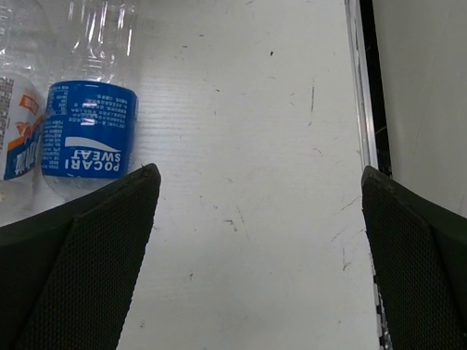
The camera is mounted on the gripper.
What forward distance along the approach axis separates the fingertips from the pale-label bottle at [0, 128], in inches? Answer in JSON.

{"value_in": 2.7}

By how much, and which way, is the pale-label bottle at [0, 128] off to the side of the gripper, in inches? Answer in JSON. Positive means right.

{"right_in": -6.8}

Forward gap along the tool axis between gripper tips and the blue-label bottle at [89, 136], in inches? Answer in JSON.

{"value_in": 3.0}

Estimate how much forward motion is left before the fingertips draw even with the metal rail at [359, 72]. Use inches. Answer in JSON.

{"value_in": 10.3}

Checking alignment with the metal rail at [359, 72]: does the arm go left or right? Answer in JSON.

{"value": "right"}

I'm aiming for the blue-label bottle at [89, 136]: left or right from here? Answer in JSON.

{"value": "left"}

